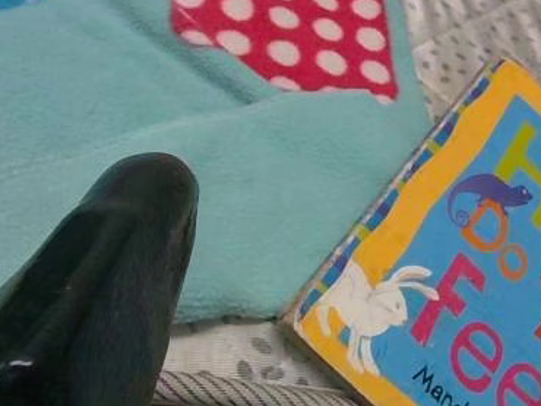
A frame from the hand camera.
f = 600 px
(1) Which one is more distant from the lens: the surface at (x=38, y=167) or the surface at (x=97, y=202)?
Solution: the surface at (x=38, y=167)
(2) Guess how far the surface at (x=537, y=298) is from the lens.
Solution: 26.6cm
(3) What's the camera depth reading for the surface at (x=97, y=162)?
Solution: 24.9cm
(4) Under 50cm from the camera, the surface at (x=380, y=211)?
Solution: yes
